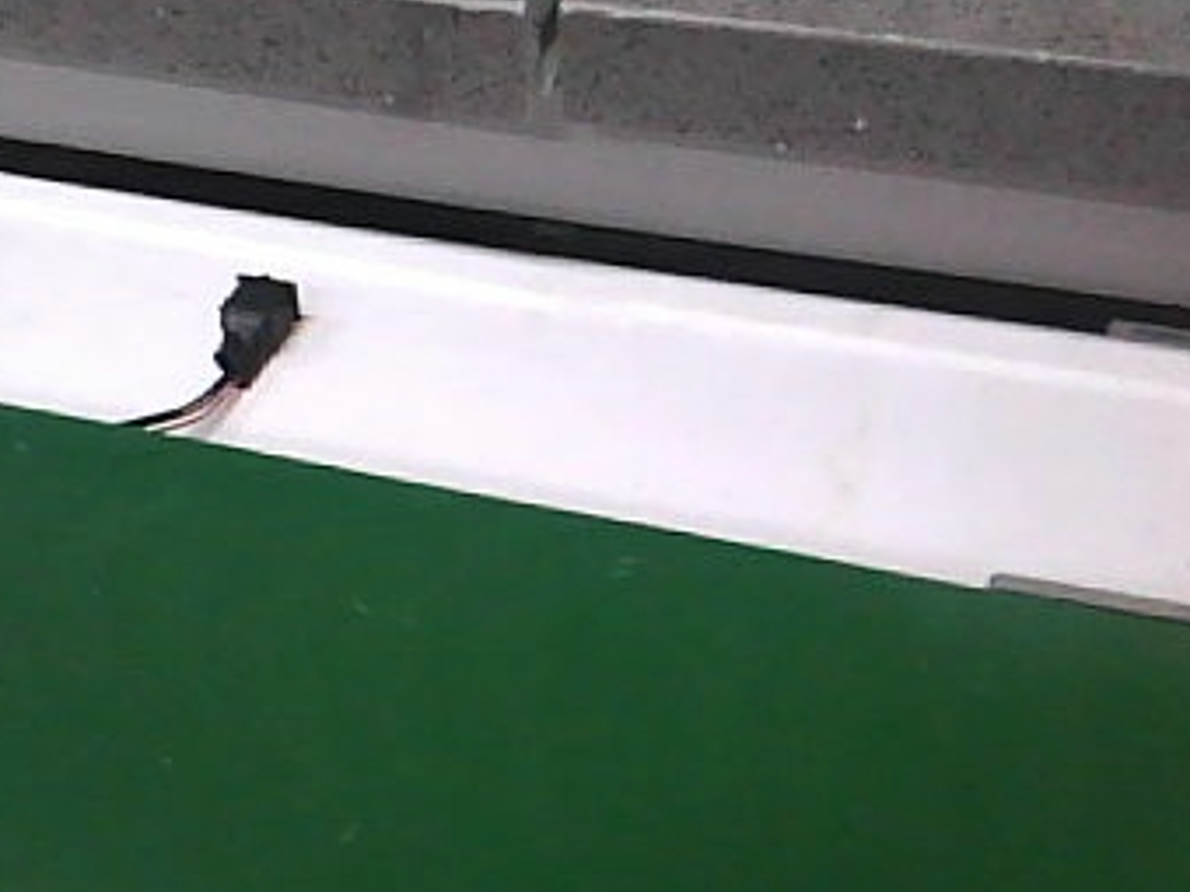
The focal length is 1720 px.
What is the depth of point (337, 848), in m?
0.346
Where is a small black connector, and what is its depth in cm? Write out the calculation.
Location: (264, 306)
Edges: (220, 373), (282, 279)
Size in pixels = √((282 − 220)² + (373 − 279)²) = 113 px
True size ≈ 3.8 cm
Distance = focal length × true size / size in pixels = 1720 × 3.8 / 113 = 57.8 cm
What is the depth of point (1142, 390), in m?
0.509
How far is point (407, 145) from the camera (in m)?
0.570
